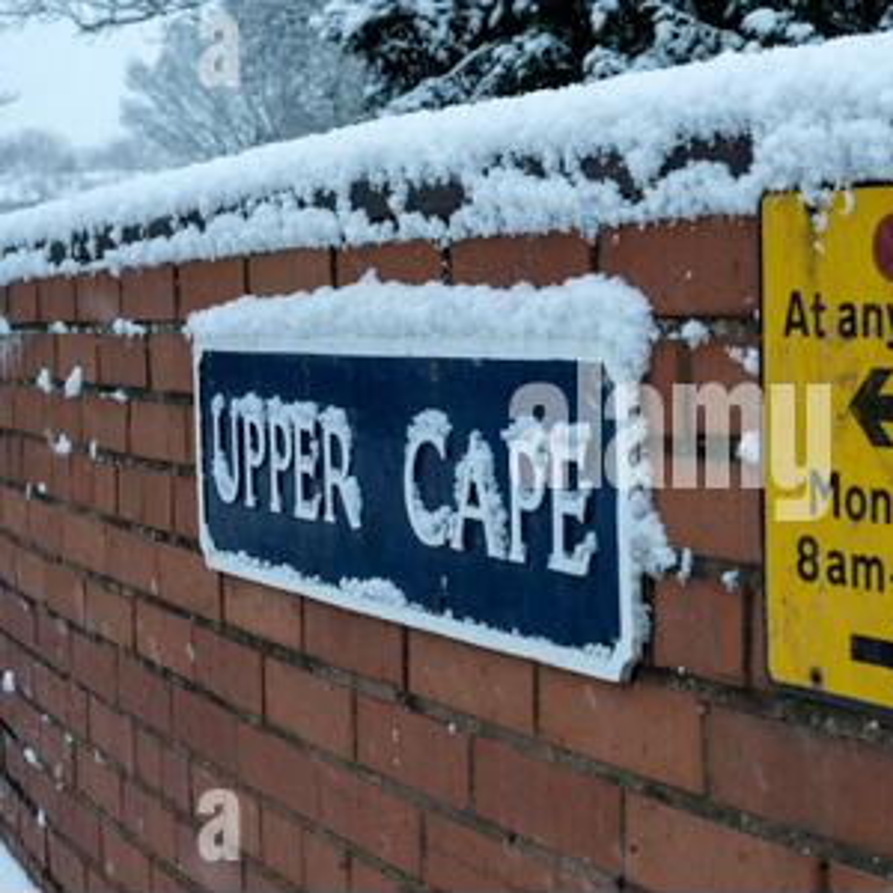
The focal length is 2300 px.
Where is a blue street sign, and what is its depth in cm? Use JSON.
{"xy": [424, 489], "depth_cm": 163.0}
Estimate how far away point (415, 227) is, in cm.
163.4
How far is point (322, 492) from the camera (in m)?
1.770
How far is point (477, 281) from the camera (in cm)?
157.0
